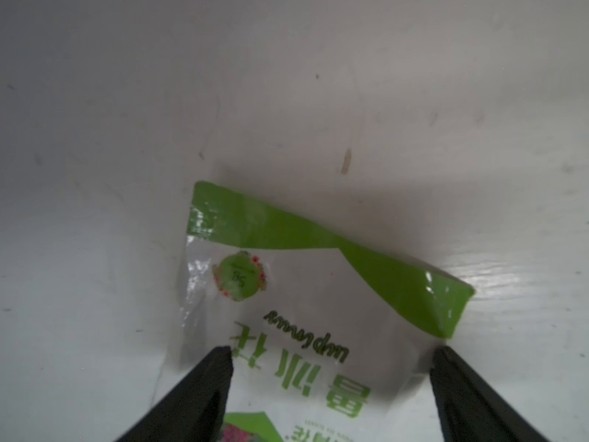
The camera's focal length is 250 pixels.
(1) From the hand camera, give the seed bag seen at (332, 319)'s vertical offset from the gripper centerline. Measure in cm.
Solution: up 1.4
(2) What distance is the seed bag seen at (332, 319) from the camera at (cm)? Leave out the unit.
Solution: 9.2
